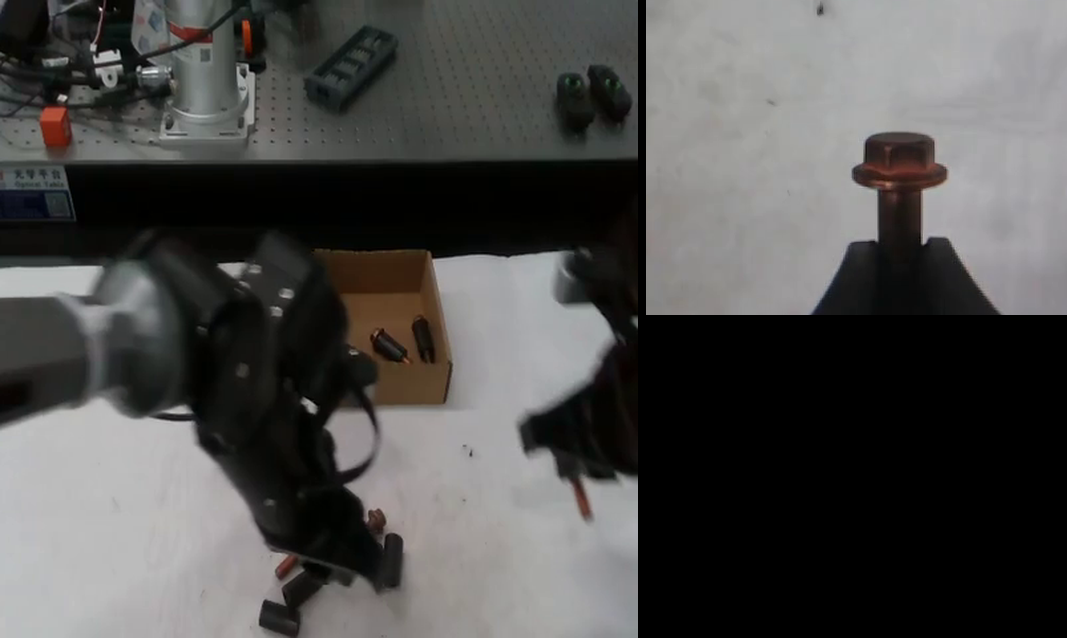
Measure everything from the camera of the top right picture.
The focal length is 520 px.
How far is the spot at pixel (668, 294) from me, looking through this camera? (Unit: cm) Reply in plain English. From the viewpoint of this photo, the spot at pixel (668, 294) is 23.4 cm away.
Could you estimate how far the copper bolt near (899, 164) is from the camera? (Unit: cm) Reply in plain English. Seen from the camera, the copper bolt near (899, 164) lies at a depth of 10.0 cm.
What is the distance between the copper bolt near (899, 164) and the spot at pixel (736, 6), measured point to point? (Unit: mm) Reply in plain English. Going straight from the copper bolt near (899, 164) to the spot at pixel (736, 6) covers 156 mm.
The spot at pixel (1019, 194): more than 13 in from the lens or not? Nope.
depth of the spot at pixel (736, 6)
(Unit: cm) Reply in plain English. The spot at pixel (736, 6) has a depth from the camera of 22.7 cm.
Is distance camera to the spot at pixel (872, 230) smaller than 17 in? Yep.
